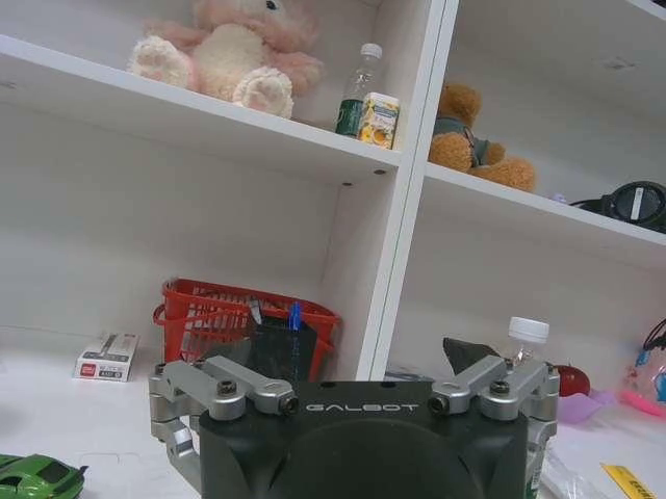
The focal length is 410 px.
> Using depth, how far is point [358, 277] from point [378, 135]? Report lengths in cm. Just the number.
19.4
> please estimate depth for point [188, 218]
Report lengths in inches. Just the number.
26.4
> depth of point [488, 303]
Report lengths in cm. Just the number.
84.8
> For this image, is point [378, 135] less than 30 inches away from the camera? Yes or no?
Yes.
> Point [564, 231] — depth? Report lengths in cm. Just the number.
70.6
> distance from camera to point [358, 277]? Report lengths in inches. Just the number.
22.6
